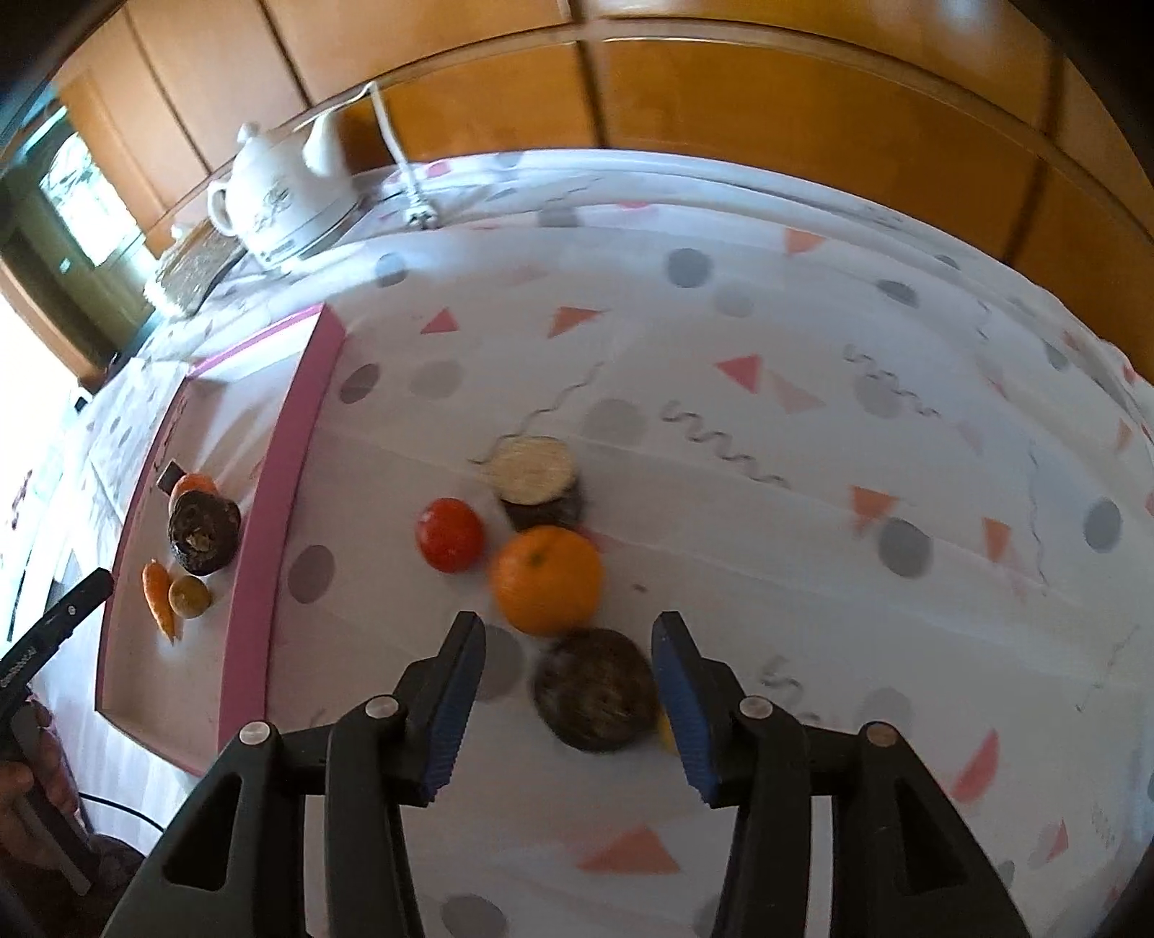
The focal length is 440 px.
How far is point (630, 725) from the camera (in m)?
0.131
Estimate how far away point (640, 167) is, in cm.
28.8
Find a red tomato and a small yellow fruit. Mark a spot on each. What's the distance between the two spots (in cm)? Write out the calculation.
Red tomato: at (451, 532), depth ≈ 16.9 cm
Small yellow fruit: at (190, 597), depth ≈ 17.5 cm
Gap in the image plane ≈ 16.8 cm
Depth gap = 17.5 - 16.9 = 0.6 cm
Total distance = sqrt(gap in the image plane^2 + depth gap^2) = sqrt(16.8^2 + 0.6^2) = 16.8 cm
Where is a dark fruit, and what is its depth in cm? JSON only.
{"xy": [595, 688], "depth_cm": 13.4}
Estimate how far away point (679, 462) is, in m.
0.190
